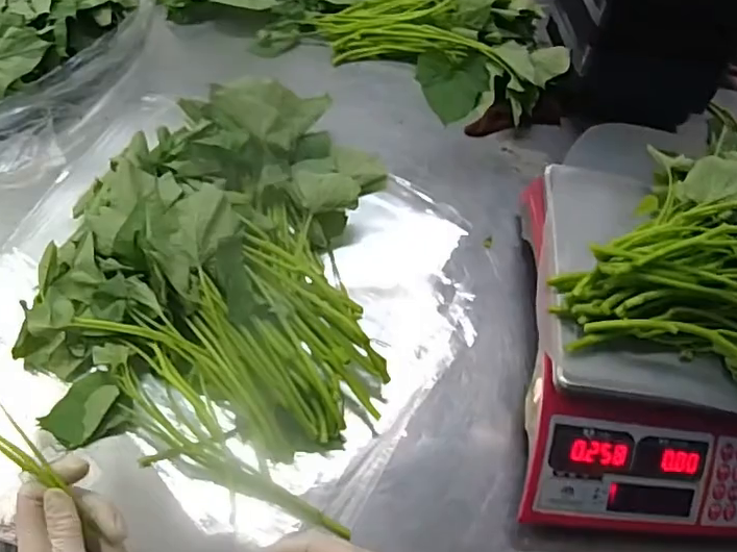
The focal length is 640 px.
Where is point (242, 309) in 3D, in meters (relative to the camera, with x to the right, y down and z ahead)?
(-0.102, 0.027, 0.511)

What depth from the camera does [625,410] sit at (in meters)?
0.477

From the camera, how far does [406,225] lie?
64.1 cm

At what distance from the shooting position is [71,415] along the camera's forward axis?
0.503 meters

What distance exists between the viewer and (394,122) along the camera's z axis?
738mm

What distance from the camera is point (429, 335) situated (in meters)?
0.579

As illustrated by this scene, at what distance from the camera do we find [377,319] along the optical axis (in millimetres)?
585

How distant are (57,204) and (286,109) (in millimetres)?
264

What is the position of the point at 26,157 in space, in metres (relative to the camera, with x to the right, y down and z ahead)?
(-0.386, -0.146, 0.654)

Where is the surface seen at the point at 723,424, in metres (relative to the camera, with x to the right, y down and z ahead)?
(0.312, 0.116, 0.482)

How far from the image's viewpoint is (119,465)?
0.511m

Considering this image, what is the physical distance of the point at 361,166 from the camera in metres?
0.659

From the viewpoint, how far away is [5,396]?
51.0 cm
